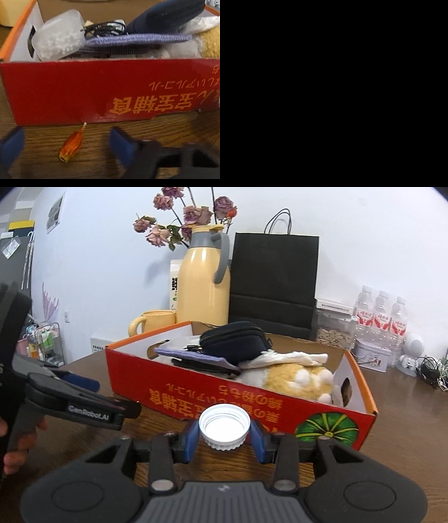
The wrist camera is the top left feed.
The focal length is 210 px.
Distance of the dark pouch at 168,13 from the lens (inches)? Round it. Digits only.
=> 7
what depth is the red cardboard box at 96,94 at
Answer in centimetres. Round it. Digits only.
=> 16
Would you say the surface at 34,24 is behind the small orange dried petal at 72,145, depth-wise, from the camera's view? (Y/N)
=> Y
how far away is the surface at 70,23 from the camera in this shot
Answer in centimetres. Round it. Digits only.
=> 25
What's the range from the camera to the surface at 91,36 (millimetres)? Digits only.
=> 237
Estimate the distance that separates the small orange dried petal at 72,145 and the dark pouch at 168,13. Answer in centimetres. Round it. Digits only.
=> 14
